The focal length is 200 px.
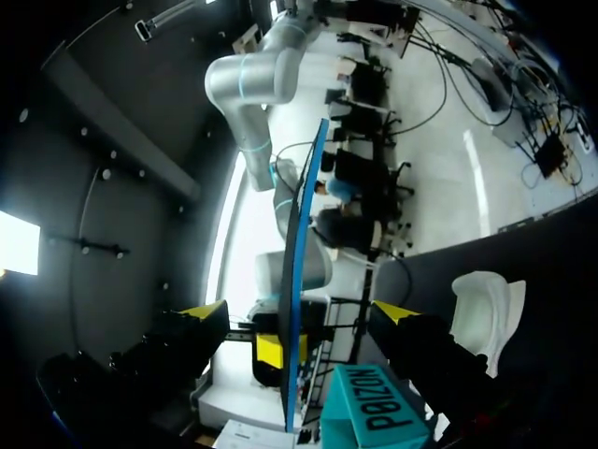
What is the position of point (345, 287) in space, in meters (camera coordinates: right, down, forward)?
(0.740, 0.940, 3.045)

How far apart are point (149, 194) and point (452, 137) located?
11.652 ft

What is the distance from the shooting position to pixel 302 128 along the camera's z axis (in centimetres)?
363.8

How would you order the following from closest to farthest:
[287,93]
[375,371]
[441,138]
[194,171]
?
1. [287,93]
2. [375,371]
3. [441,138]
4. [194,171]

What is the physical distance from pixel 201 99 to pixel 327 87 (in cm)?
285.4

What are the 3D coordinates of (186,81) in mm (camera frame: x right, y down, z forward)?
(-1838, -2398, 2129)

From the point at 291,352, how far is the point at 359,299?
323.5 centimetres

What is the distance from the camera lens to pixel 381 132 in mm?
2748

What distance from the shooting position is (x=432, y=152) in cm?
155.9

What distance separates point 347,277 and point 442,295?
2849 mm

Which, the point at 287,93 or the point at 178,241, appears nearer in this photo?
the point at 287,93

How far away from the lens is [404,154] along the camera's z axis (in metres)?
2.253

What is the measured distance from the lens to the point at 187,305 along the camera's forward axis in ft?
9.318

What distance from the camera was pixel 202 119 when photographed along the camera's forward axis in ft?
9.556

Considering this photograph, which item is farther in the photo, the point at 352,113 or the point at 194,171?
the point at 194,171

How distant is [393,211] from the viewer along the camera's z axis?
7.443ft

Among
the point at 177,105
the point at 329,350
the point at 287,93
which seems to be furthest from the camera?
the point at 329,350

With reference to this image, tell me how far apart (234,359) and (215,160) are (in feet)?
11.928

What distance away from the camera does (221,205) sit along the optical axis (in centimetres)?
289.2

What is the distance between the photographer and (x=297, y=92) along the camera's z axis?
3.867 metres

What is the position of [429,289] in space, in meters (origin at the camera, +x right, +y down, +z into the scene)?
(0.319, 0.147, 0.394)

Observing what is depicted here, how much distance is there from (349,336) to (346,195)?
7.378 ft

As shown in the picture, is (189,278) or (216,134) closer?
(189,278)
